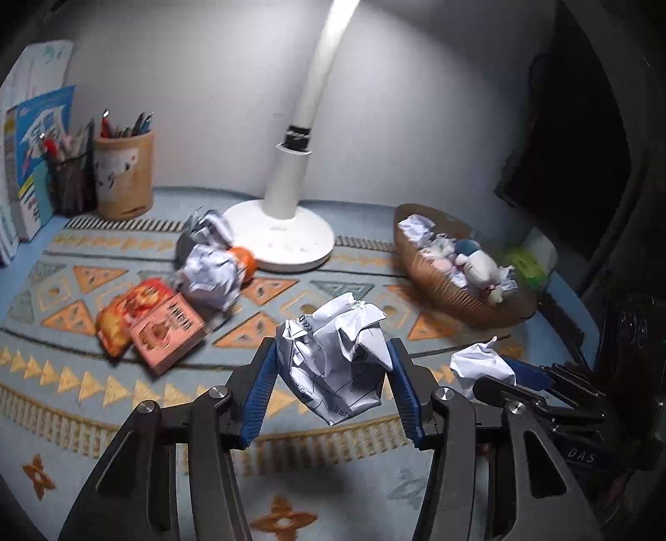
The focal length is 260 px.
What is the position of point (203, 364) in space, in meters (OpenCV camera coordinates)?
(-0.103, 0.070, 0.181)

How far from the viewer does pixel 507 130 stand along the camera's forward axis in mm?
390

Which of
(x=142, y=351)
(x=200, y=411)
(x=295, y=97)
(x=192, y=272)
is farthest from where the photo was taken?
(x=295, y=97)

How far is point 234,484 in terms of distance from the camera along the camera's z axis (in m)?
0.045

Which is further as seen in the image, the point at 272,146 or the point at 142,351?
the point at 272,146

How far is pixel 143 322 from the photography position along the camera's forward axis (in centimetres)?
16.3

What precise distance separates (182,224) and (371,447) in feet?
1.123

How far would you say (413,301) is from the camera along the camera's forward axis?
1.071ft

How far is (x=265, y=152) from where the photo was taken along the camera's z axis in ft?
1.163

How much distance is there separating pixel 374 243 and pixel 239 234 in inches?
8.46

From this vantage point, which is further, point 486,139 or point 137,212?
point 486,139

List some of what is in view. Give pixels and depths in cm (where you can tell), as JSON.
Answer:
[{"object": "patterned blue-and-orange woven mat", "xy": [121, 414]}, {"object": "pink snack box", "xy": [167, 333], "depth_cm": 16.4}]

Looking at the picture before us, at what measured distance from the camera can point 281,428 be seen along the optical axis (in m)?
0.163

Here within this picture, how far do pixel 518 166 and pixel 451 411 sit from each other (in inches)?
18.73

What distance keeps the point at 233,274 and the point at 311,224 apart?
0.594 feet

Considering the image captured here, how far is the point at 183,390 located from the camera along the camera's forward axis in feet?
0.516

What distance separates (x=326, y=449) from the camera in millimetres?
159

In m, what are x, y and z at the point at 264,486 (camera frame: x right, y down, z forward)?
(-0.044, 0.139, 0.124)
